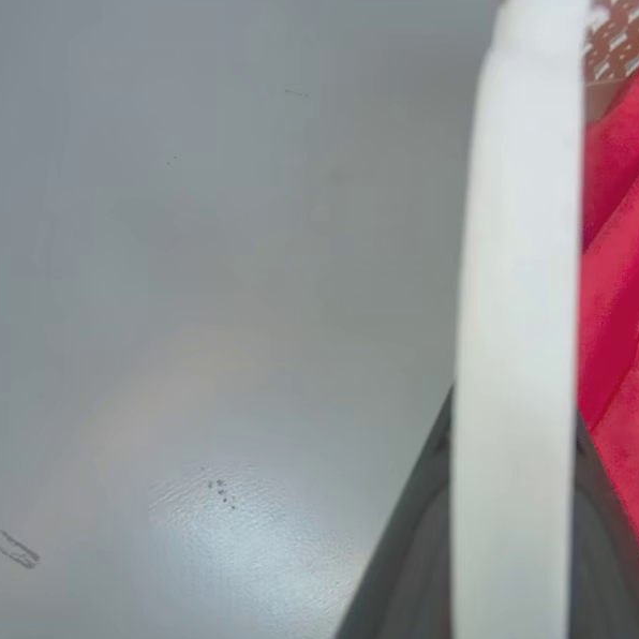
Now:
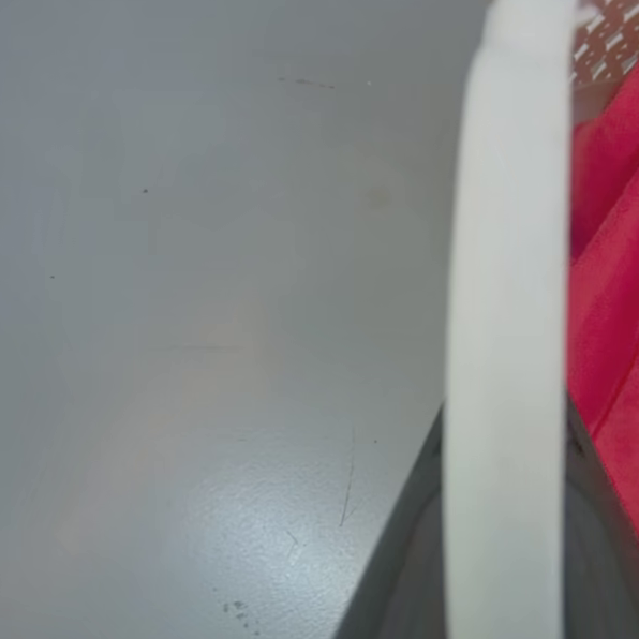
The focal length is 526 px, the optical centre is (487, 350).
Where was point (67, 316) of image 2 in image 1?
[88, 286]
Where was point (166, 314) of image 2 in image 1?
[163, 287]
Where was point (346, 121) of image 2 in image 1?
[299, 149]
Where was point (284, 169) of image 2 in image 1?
[253, 183]
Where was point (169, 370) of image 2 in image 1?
[164, 328]
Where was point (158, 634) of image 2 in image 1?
[147, 536]
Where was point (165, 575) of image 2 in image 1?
[155, 488]
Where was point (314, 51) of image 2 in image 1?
[276, 100]
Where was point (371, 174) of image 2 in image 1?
[317, 187]
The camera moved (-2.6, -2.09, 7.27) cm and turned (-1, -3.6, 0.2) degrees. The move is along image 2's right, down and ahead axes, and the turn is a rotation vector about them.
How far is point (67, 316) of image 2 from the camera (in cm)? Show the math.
In image 1: (88, 286)
Lens distortion: too large to triangulate
Estimated depth ~ 17.1 cm
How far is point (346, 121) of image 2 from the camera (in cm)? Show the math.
In image 1: (299, 149)
Lens distortion: small
Without the rotation = (299, 149) rotated by (1, 3.6, -0.2) degrees = (334, 143)
Disparity in y = 143 - 121 = 22 px
Pixels from centre = 143 - 350 = -207 px
Depth = (focal length * move down - pixels from centre * move ahead) / disparity = (526 * (-2.09) - (-207) * 7.27) / 22 = (-1099.34 - (-1504.89)) / 22 = 405.55 / 22 = 18.4 cm
